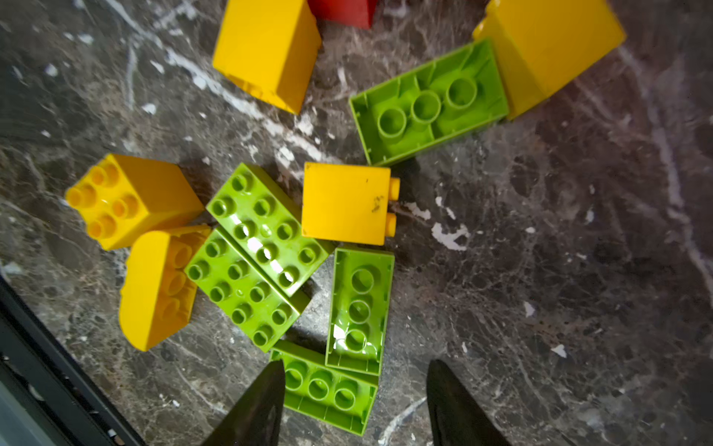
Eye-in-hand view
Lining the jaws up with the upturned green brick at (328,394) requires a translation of 16 mm left and 58 mm down.
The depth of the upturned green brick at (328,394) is 146 mm.
